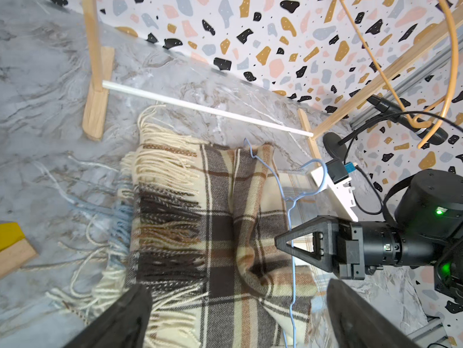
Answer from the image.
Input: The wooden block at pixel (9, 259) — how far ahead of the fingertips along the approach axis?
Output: 10.8cm ahead.
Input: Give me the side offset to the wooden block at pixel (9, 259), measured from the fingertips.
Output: 27.8cm left, more or less.
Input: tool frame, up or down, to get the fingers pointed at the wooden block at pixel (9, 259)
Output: It's down.
